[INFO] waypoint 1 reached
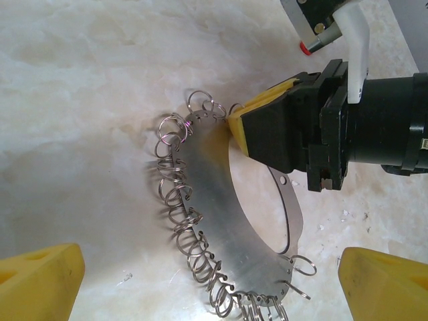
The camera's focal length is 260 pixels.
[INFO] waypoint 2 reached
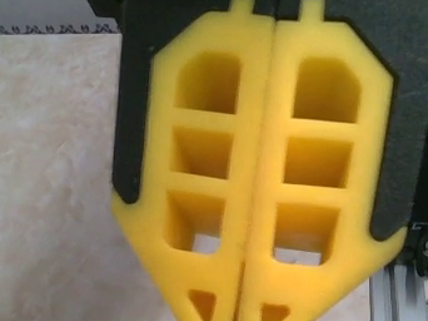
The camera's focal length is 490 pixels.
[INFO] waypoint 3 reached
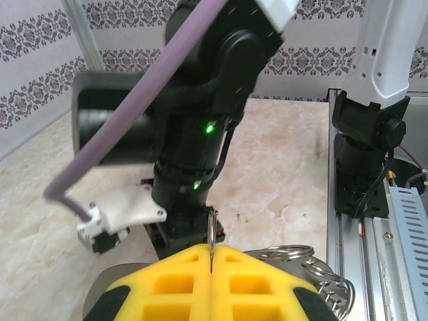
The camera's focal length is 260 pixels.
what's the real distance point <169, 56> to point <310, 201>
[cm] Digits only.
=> 34.8
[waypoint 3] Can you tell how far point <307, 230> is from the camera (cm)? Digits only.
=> 37.2
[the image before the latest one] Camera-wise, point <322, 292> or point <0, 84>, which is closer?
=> point <322, 292>
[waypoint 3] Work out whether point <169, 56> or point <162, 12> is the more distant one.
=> point <162, 12>
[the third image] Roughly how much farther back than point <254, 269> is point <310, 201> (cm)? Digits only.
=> 33.8
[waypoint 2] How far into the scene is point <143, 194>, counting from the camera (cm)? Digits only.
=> 8.7
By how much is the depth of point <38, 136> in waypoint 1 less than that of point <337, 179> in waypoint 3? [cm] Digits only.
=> 26.5
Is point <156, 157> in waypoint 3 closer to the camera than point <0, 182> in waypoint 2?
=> Yes.
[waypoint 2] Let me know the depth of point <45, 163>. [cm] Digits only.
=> 52.1
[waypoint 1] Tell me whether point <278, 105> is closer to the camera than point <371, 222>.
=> Yes.
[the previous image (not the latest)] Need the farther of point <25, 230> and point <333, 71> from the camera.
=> point <25, 230>
